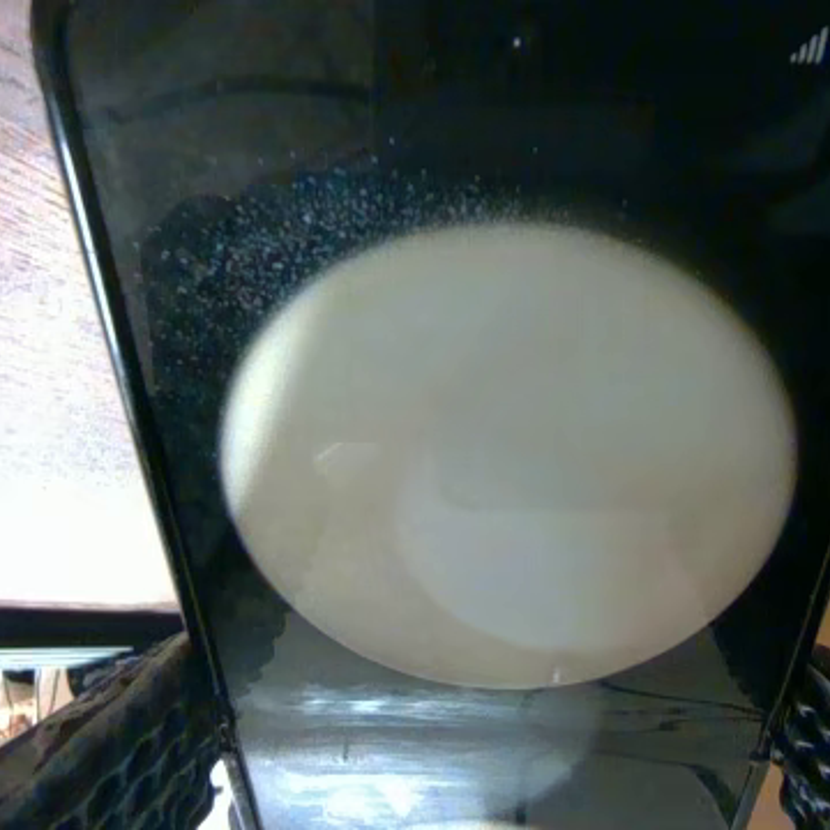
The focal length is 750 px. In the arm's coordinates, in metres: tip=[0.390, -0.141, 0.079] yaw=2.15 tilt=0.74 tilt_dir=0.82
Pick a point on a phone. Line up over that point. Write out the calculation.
Phone: pixel (720, 141)
Going straight down, the gripper lands at: (505, 680)
Gap right in the image ≈ 0.024 m
Gap up in the image ≈ 0.056 m
Image right, in the arm's axes = (cos(yaw), sin(yaw)) = (cos(2.15), sin(2.15)) = (-0.547, 0.837)
Image up, in the arm's axes = (-sin(yaw), cos(yaw)) = (-0.837, -0.547)
Move = gap right × image right + gap up × image up = 0.024 × (-0.547, 0.837) + 0.056 × (-0.837, -0.547) = (-0.060, -0.011) m
New position = tip + move = (0.390, -0.141) + (-0.060, -0.011) = (0.330, -0.152) m
Distance to move = √((-0.060)² + (-0.011)²) = 0.061 m
Lined up before the move (within 0.02 m)? 0.061 ≥ 0.02, so no
